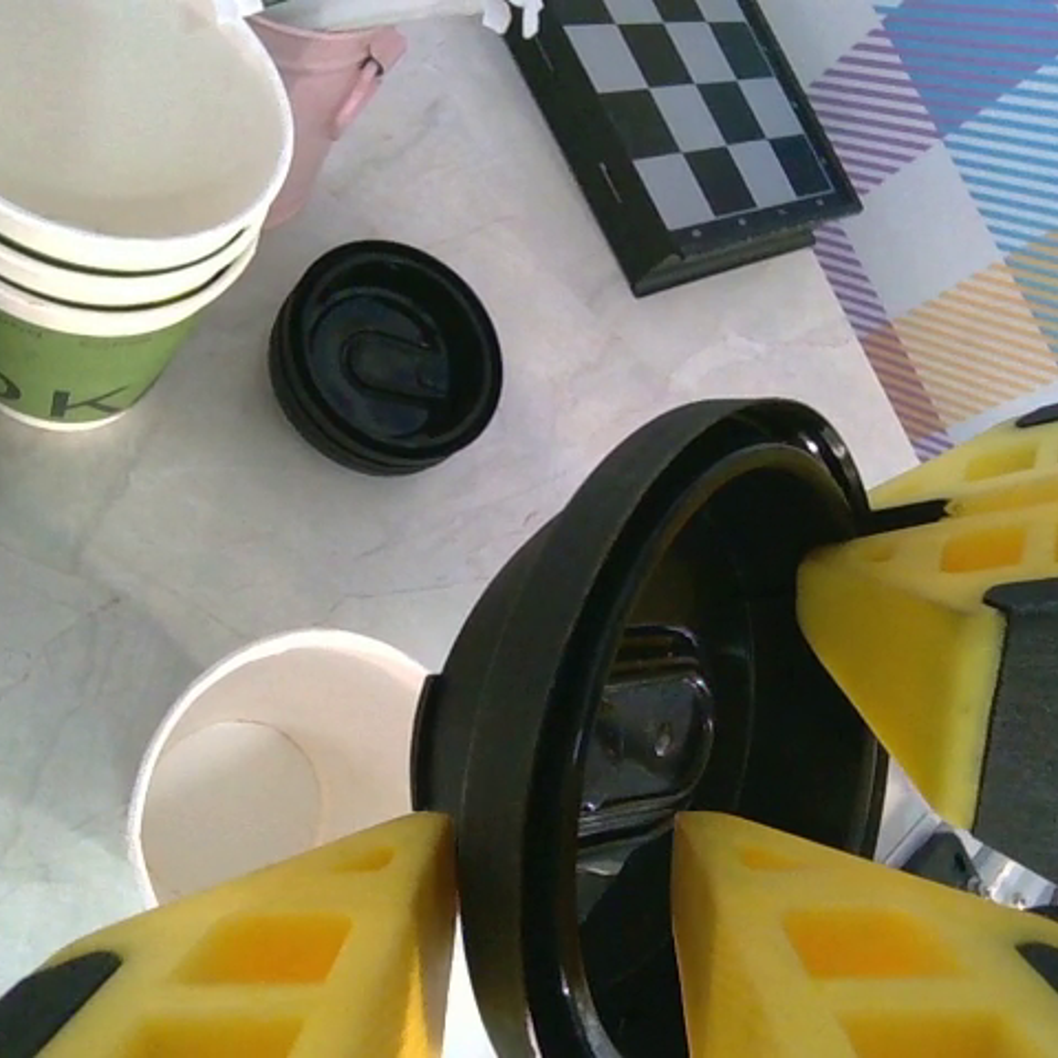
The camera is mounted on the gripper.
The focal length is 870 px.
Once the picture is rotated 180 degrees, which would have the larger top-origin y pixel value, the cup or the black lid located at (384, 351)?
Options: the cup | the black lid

the cup

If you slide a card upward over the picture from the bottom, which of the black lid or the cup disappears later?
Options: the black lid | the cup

the cup

